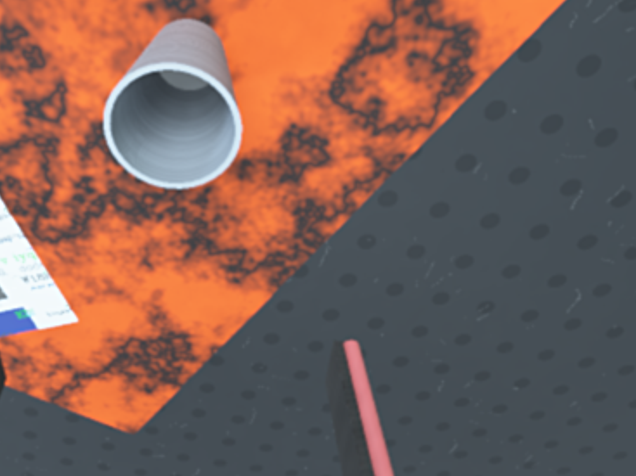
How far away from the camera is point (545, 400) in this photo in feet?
2.04

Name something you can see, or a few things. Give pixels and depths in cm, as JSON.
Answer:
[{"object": "cup", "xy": [175, 109], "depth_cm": 34.6}]

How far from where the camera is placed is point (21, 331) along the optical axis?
490mm

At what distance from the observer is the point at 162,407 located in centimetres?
57.6

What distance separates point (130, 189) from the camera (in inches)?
16.25

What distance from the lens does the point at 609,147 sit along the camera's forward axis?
0.44 metres

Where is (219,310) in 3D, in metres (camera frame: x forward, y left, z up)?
(0.499, 0.090, -0.065)

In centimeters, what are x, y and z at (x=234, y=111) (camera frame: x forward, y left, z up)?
(27.3, 4.2, 6.2)

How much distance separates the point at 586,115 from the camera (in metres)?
0.42

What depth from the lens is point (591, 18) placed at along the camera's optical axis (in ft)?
1.25

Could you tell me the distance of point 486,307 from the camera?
53.0cm
